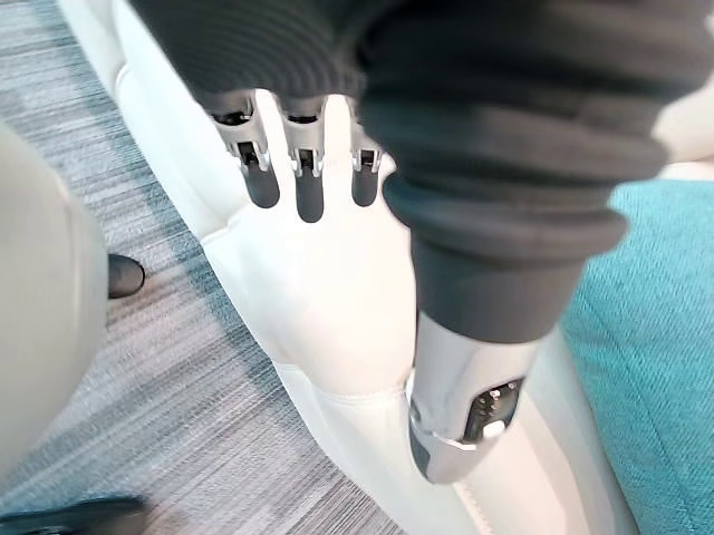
Roughly how far is the spot at pixel column 453, row 295 from the cushion at pixel column 658, row 336 in the actual scene, in inches?

The distance is about 9.0 inches.

depth of the cushion at pixel column 658, row 336
I need it in inches.

About 8.4 inches.

Can you tell me which is farther away, the spot at pixel column 411, row 469 or the spot at pixel column 552, row 518?

My answer is the spot at pixel column 411, row 469.

I want to know how far the spot at pixel column 123, row 323 is from the camera. I need it in inches.

About 19.3 inches.

Need depth of the spot at pixel column 511, row 517 from the camera. I need it in inches.

8.7 inches.

